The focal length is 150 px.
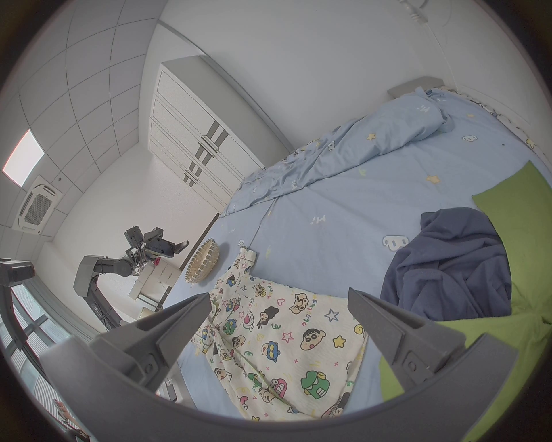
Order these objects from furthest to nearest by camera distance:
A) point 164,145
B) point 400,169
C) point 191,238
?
point 191,238, point 164,145, point 400,169

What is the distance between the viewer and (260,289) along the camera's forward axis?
39.7 cm

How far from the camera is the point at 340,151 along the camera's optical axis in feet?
1.68

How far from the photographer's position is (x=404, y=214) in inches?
9.91

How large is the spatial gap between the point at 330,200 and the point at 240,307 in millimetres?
430

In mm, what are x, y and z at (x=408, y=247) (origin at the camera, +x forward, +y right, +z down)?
(187, 215, 43)

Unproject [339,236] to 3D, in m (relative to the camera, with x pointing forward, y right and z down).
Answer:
(0.345, 0.156, 0.035)

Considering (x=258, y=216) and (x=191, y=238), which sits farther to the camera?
(x=191, y=238)

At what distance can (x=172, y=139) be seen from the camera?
4.882 feet

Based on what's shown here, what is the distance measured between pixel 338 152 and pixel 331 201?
0.758 feet

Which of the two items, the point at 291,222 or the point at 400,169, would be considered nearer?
the point at 400,169

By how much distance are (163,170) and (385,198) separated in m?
2.95

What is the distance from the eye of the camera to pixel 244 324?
0.34m

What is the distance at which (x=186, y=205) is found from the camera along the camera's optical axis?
2422 mm

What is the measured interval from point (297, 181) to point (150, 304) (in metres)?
3.70

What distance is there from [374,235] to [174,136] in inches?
84.02

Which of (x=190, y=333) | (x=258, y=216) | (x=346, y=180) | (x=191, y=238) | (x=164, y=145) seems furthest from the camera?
(x=191, y=238)

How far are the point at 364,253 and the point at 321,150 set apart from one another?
1.686 ft

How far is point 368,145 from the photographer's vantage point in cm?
42.6

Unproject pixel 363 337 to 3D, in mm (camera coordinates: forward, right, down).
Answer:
(168, 135, 177)

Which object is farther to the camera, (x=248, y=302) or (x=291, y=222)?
(x=291, y=222)

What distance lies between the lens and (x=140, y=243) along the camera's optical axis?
1.098 ft

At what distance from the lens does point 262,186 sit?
3.017 feet
